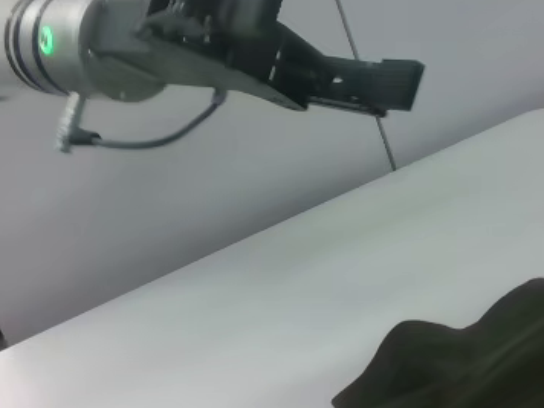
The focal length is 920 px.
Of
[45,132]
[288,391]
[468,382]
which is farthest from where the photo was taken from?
[45,132]

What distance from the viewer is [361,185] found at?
91.6cm

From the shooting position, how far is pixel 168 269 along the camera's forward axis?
0.90 metres

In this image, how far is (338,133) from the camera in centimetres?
89.4

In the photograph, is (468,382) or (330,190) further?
(330,190)

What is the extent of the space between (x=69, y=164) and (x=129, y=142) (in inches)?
2.24

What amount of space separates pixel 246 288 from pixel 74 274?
0.648 ft

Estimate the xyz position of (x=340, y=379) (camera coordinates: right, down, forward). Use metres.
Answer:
(0.043, 0.110, 0.589)

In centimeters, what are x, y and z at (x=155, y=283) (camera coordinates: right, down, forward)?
(-10.8, 7.4, 86.1)

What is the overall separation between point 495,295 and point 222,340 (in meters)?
0.21

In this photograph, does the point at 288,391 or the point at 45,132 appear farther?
the point at 45,132

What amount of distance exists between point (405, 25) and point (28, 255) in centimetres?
41.4

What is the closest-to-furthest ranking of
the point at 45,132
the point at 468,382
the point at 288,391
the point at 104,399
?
1. the point at 468,382
2. the point at 288,391
3. the point at 104,399
4. the point at 45,132

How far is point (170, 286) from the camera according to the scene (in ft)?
2.75

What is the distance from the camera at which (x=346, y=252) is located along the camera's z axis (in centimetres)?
75.9

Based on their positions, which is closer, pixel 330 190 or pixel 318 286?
pixel 318 286

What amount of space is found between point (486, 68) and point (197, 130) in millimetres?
289

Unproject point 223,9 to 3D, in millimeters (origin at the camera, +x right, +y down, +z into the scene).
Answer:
(-20, -81, 383)

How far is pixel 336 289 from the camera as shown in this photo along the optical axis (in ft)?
2.31

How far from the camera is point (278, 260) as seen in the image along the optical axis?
80.0cm

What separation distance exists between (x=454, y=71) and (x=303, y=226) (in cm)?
21.6

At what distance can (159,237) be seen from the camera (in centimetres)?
88.8

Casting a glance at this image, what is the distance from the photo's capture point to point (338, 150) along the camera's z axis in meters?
0.90
